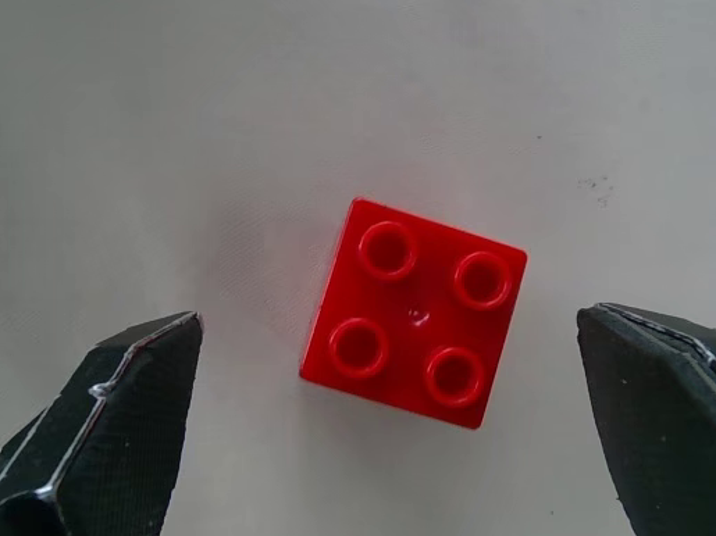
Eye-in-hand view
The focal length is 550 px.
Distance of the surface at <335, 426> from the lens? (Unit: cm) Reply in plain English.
Somewhere near 11.2 centimetres.
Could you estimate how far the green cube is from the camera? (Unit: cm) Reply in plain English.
I don't see a green cube.
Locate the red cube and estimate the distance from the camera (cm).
<415, 311>, 9.9 centimetres
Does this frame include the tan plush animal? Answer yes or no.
No.
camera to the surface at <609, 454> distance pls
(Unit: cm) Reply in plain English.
Maybe 8.9 centimetres.
